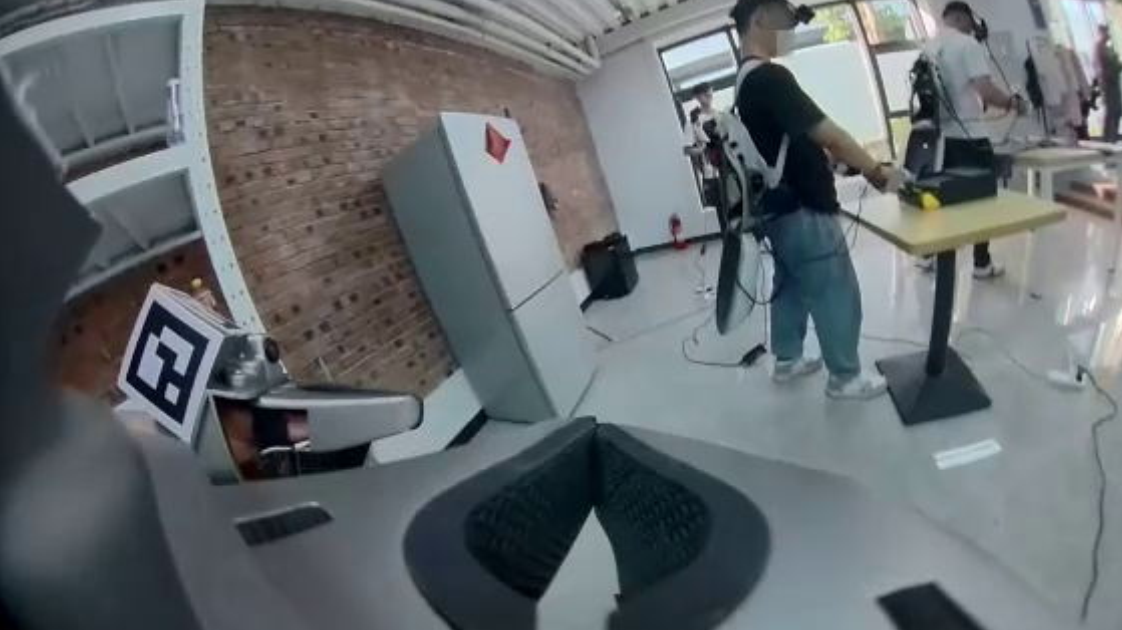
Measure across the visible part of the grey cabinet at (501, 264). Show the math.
Actual size ≈ 67.9 cm
Edges: (426, 292), (556, 244)
Apparent size = √((556 − 426)² + (292 − 244)²) = 139 px
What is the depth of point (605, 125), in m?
3.631
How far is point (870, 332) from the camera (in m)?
1.237
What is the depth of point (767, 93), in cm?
75.8
